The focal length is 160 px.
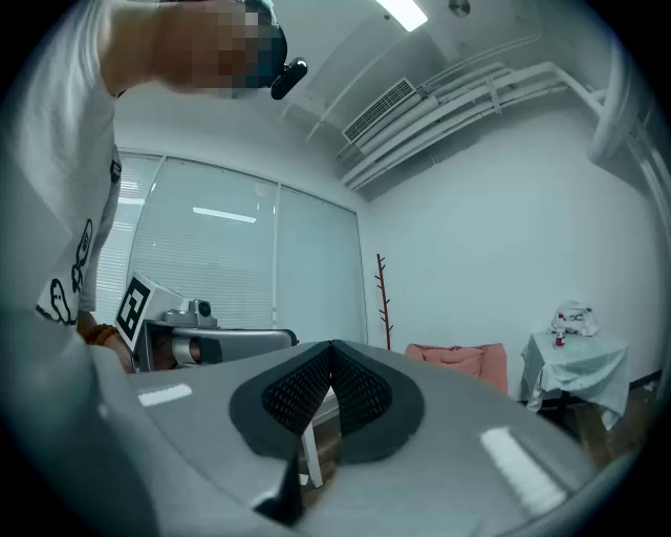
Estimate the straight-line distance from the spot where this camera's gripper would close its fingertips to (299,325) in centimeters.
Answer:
130.4

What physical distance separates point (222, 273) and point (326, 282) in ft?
3.001

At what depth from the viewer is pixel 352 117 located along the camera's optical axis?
1501 millimetres

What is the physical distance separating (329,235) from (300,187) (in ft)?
1.955

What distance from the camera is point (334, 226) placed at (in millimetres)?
1761

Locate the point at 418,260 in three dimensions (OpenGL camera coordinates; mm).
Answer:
(929, 54, -1618)

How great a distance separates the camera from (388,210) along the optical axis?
1.971 meters

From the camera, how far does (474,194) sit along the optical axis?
1.157 metres

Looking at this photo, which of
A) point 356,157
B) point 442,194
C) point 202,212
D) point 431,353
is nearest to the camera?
point 431,353

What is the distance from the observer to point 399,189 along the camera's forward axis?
1.837 m

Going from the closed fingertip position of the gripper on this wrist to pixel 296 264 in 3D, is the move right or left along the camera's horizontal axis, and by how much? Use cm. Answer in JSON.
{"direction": "left", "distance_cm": 32.9}

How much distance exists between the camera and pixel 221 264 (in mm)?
1009

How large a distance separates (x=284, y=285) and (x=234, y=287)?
1.301 ft

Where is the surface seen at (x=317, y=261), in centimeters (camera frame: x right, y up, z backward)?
(-16.4, 3.7, -152.6)

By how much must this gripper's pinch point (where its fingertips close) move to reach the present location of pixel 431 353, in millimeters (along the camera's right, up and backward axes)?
(634, -517, -745)

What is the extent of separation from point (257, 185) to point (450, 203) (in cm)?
188.9

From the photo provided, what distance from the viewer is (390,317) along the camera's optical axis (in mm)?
1827

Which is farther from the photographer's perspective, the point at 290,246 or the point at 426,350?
the point at 290,246

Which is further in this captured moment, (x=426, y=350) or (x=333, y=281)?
(x=333, y=281)

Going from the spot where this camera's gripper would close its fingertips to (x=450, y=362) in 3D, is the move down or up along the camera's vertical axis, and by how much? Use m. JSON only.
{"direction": "down", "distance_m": 0.531}

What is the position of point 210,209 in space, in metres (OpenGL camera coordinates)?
(-0.948, 0.431, -0.997)

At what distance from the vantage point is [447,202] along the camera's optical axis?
1381mm

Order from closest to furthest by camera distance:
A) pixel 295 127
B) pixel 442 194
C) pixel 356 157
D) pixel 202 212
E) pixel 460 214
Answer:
pixel 202 212 → pixel 460 214 → pixel 442 194 → pixel 295 127 → pixel 356 157

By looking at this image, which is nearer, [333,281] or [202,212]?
[202,212]

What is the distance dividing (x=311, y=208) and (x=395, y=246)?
42.73 inches

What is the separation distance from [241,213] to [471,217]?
2.050m

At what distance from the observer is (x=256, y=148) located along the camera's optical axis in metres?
1.306
